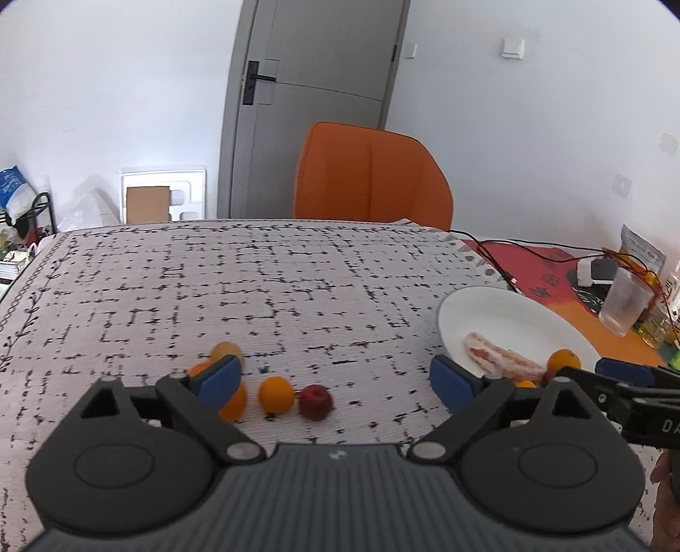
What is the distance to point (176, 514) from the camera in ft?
0.123

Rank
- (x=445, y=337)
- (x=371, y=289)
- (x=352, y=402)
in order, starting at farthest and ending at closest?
1. (x=371, y=289)
2. (x=445, y=337)
3. (x=352, y=402)

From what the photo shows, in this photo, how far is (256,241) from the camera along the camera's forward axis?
1.342 feet

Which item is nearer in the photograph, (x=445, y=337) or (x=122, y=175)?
(x=445, y=337)

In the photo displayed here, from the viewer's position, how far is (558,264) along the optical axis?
2.025ft

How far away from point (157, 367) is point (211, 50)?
1581mm

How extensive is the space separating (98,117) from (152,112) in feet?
1.013

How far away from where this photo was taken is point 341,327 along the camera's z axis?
28.8 cm

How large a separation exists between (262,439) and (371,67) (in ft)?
5.920

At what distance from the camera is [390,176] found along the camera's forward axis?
816 mm

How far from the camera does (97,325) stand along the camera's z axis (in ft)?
0.721

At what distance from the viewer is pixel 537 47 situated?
67.9 centimetres

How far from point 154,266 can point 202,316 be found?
0.379 feet

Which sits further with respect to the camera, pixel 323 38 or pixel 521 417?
pixel 323 38

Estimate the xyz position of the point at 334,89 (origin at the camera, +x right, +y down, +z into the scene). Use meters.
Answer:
(-0.018, -1.023, 1.448)

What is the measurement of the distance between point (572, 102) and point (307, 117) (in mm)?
1256

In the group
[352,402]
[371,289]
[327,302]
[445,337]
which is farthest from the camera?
[371,289]

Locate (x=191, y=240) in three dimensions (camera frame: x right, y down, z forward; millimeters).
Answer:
(-192, -56, 382)

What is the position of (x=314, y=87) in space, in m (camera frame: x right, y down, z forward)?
(-0.121, -1.011, 1.404)

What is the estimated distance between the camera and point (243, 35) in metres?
1.124

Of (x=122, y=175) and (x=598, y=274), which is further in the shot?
(x=122, y=175)

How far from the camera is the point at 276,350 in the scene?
25.2 cm

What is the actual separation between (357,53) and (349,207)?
3.947 ft
